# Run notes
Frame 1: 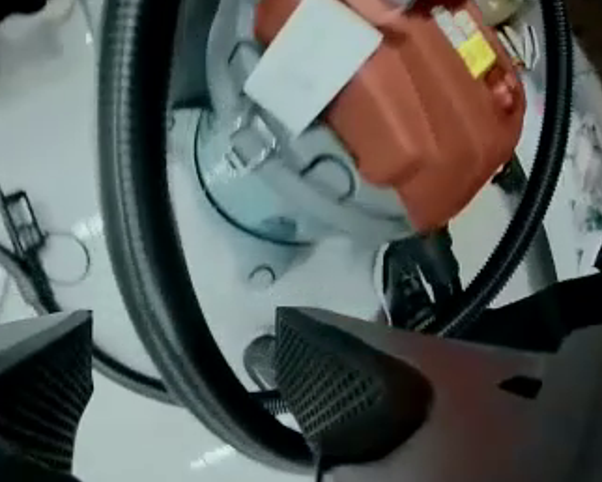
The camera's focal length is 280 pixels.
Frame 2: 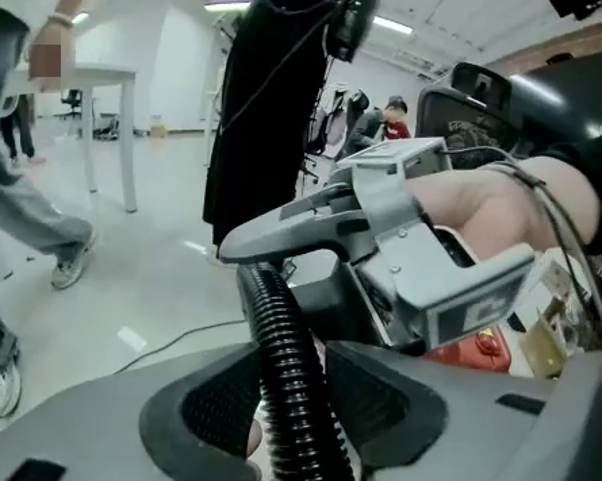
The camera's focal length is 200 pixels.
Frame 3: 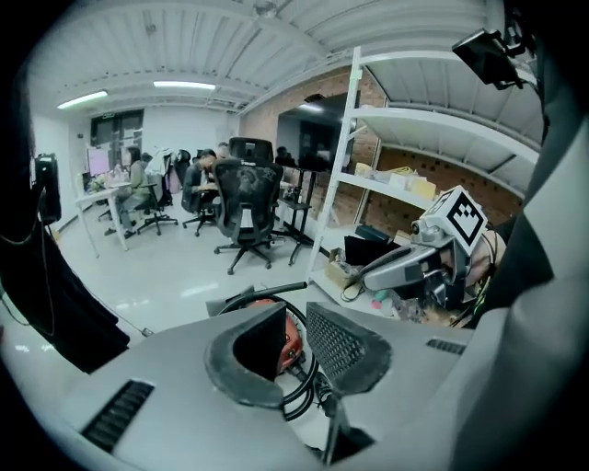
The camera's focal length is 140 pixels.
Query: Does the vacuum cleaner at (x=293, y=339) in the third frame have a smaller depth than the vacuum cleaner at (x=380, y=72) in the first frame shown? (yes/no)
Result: no
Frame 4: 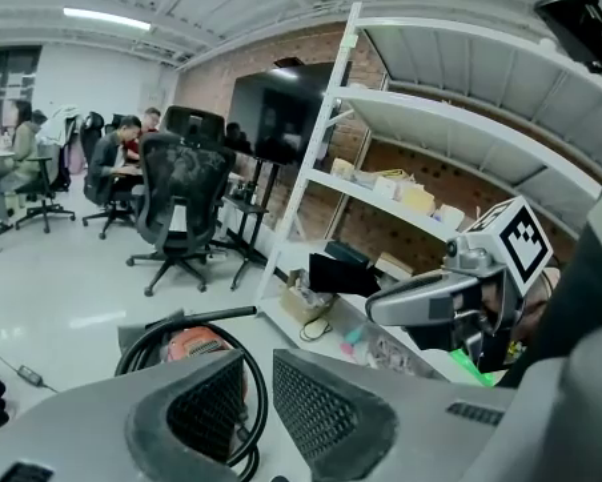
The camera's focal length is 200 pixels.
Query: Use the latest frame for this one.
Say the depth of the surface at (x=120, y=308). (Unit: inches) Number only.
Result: 35.4
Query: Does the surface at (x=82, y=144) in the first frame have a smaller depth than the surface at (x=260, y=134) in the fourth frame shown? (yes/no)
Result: yes
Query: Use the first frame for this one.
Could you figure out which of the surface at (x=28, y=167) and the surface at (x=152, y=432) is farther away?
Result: surface at (x=152, y=432)
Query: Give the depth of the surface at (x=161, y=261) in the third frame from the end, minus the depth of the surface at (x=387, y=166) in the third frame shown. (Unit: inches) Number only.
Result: -12.8
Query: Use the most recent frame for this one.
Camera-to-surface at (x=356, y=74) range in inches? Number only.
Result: 57.4
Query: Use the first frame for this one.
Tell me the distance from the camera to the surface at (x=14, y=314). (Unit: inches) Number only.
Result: 14.2
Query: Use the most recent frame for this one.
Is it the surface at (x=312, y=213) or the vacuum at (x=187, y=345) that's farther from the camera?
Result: surface at (x=312, y=213)
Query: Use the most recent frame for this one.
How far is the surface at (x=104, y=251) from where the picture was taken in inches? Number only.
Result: 48.5
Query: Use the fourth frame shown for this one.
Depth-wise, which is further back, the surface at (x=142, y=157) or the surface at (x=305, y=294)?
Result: surface at (x=305, y=294)
